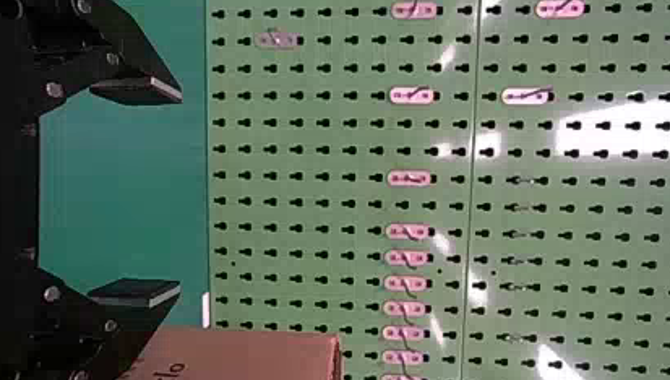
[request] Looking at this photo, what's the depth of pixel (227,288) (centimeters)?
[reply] 74.5
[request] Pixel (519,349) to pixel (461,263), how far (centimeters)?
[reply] 24.4
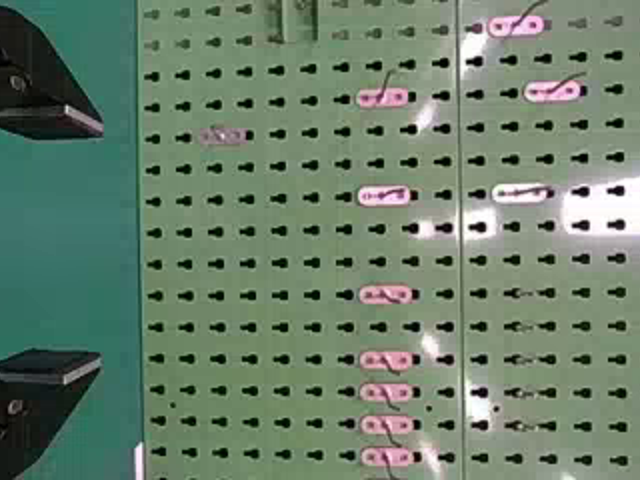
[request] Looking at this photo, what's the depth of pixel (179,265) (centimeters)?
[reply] 72.6
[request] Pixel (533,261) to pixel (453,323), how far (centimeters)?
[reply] 16.0
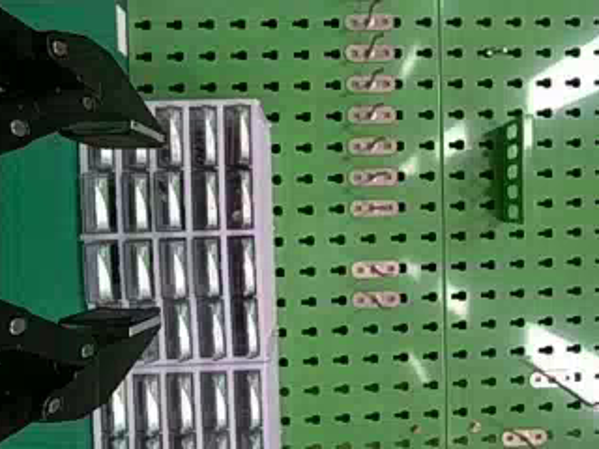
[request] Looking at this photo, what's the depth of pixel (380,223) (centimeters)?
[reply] 75.1
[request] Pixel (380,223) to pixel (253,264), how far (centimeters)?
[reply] 28.3
